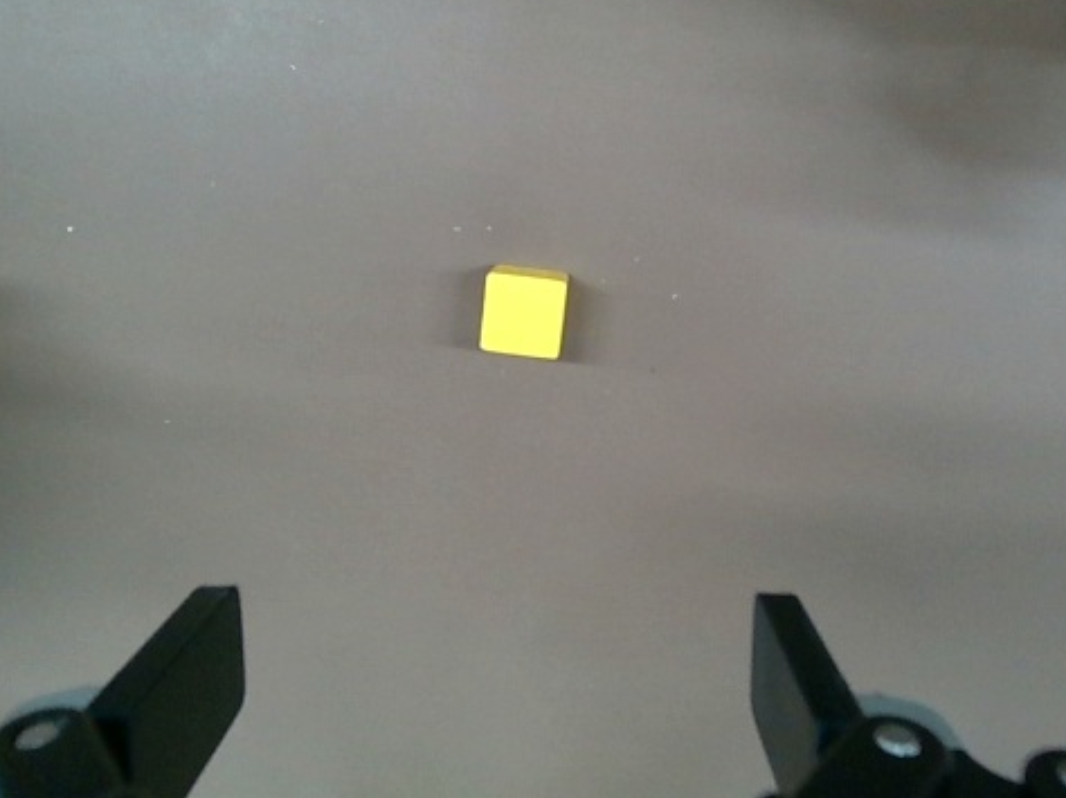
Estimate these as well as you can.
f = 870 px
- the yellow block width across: 49 millimeters
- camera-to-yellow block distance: 539 millimeters
